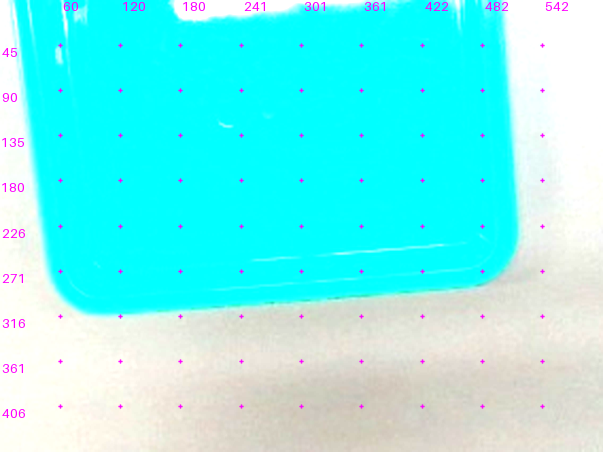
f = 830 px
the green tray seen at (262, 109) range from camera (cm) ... 59.6
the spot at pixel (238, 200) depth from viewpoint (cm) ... 61.0
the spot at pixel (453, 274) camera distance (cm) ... 57.5
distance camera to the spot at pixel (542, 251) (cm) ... 59.3
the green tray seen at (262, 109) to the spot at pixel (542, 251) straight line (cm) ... 22.8
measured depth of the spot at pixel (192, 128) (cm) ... 60.4
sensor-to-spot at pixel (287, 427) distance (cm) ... 63.7
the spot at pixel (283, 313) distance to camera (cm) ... 62.2
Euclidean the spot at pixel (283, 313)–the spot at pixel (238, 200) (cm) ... 9.1
